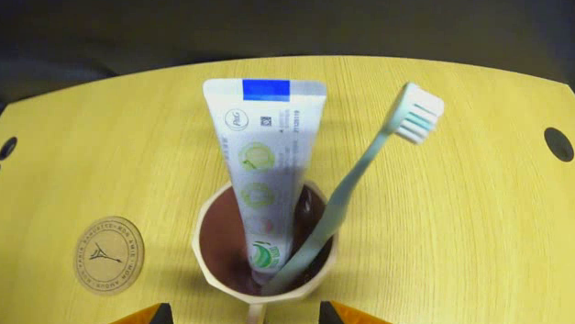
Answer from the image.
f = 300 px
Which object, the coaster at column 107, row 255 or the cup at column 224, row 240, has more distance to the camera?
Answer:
coaster
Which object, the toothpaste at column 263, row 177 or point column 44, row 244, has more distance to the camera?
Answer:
point column 44, row 244
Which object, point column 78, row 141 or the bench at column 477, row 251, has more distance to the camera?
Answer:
point column 78, row 141
